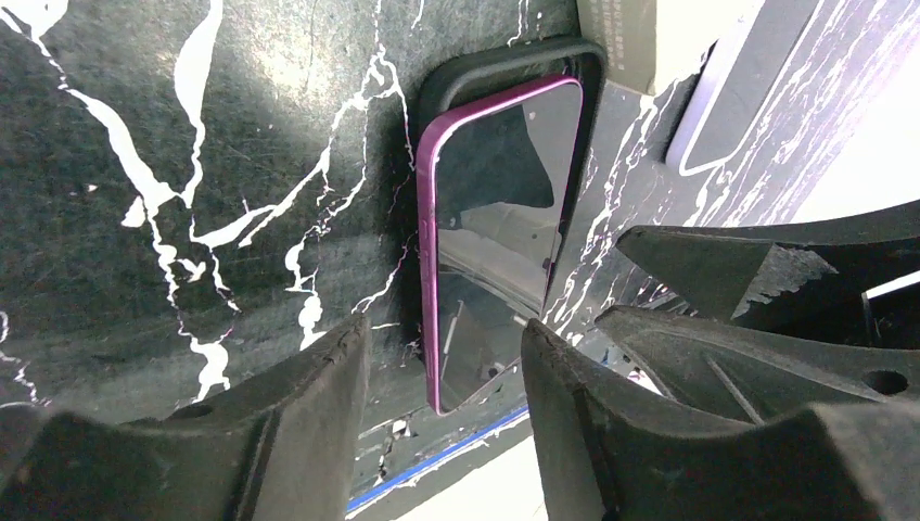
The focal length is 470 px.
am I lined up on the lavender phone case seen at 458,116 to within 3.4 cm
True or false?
False.
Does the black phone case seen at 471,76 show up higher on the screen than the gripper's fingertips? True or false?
True.
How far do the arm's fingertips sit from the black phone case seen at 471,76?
7.4 cm.
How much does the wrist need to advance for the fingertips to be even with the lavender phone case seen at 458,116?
3.3 cm.
